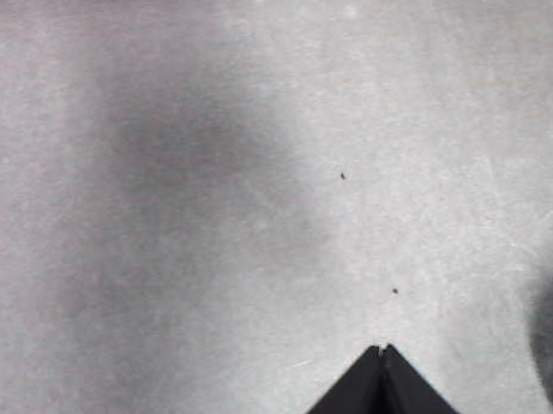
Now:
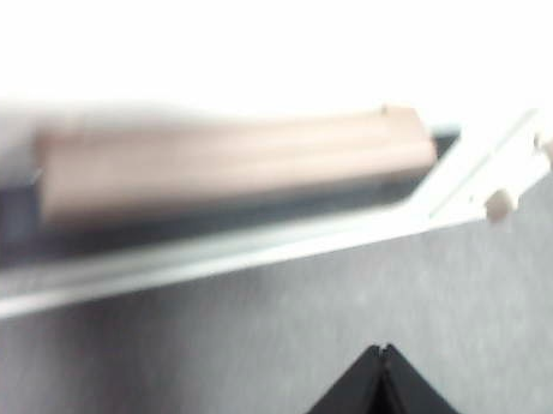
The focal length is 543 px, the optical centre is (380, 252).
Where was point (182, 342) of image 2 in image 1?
[141, 38]
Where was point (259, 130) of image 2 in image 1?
out of view
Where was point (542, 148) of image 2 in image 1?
out of view
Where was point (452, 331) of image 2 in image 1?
[458, 58]
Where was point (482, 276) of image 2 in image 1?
[497, 2]
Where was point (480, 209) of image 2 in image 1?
out of view
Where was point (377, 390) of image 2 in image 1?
on the gripper
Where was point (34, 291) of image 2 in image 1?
out of view
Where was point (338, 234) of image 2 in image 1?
out of view
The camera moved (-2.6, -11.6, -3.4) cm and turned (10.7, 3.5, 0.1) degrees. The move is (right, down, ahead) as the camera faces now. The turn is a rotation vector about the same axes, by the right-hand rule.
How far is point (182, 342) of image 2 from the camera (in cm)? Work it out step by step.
Same point in image 1: (141, 38)
Lens distortion: small
Corrected for the turn = (141, 38) rotated by (-10.7, -3.5, -0.1) degrees = (114, 144)
Disparity in y = 144 - 342 = -198 px
Pixels from centre = 144 - 252 = -108 px
Depth = (focal length · move down - pixels from centre · move ahead) / disparity = (543 · (-11.6) - (-108) · (-3.4)) / (-198) = (-6298.8 - 367.2) / (-198) = -6666 / (-198) = 33.7 cm
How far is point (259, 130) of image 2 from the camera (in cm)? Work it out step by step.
Same point in image 1: out of view, so can't triangulate
Depth by eye ≈ 19.5 cm
